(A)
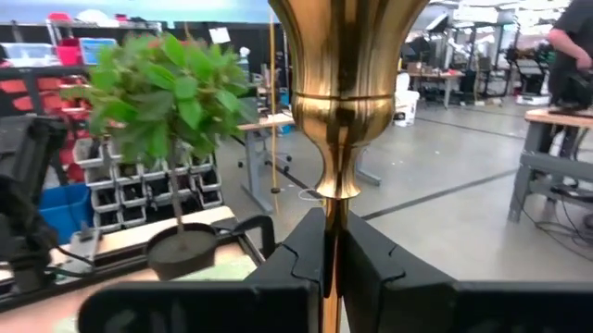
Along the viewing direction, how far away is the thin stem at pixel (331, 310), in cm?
9.2
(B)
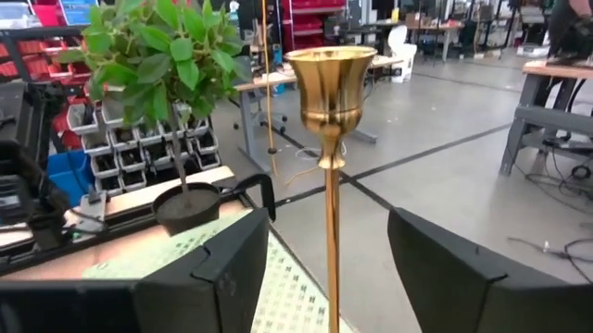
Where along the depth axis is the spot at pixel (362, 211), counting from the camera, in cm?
207.7
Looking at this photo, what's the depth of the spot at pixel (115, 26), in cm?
35.7
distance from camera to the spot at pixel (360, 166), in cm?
264.7
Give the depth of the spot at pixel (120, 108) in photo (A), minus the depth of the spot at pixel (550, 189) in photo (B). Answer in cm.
-180.5
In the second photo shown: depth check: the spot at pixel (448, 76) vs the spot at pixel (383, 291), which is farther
spot at pixel (448, 76)
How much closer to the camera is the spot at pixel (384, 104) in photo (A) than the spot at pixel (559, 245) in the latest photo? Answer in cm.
158.2
